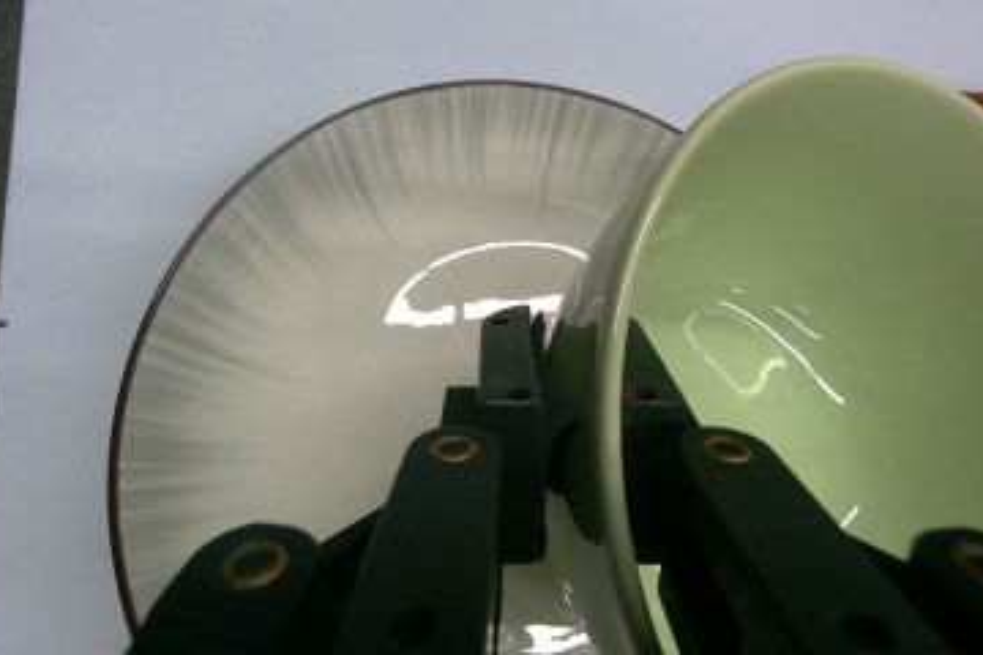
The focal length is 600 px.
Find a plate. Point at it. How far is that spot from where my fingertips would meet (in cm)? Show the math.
Where the fingertips would meet: at (547, 367), depth ≈ 11.4 cm
Plate: at (419, 219), depth ≈ 16.3 cm
Ahead = object depth - fingertip depth = 16.3 - 11.4 = 4.9 cm
Right of the fingertips ≈ -3.1 cm
Down from the fingertips ≈ -3.7 cm
Distance = √(ahead² + right² + down²) = √(4.9² + (-3.1)² + (-3.7)²) = 6.9 cm
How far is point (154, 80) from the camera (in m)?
0.166
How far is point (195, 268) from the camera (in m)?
0.126
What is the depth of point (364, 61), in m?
0.183
